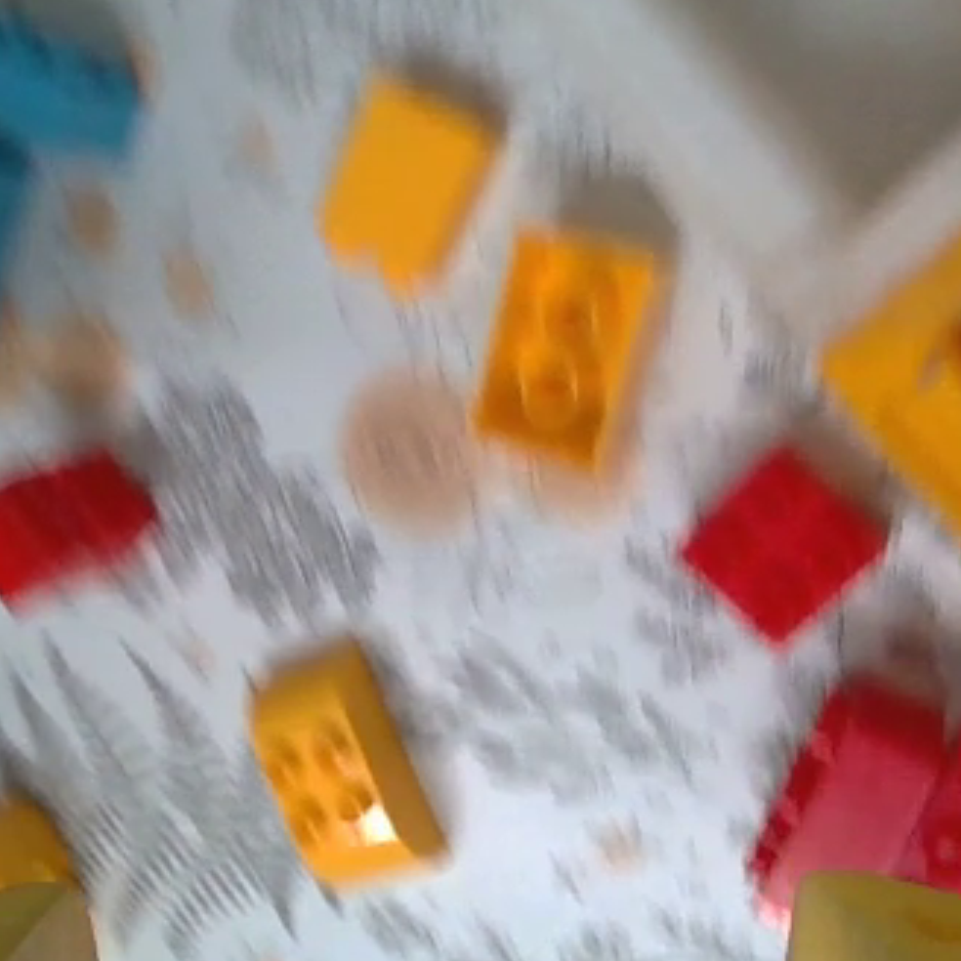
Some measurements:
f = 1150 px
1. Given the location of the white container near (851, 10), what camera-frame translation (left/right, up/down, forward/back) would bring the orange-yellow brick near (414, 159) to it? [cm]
Right by 8.8 cm, then up by 2.1 cm, then back by 3.1 cm
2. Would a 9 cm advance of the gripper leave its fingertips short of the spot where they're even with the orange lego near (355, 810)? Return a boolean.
True
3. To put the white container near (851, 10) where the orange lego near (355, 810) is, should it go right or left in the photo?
Left
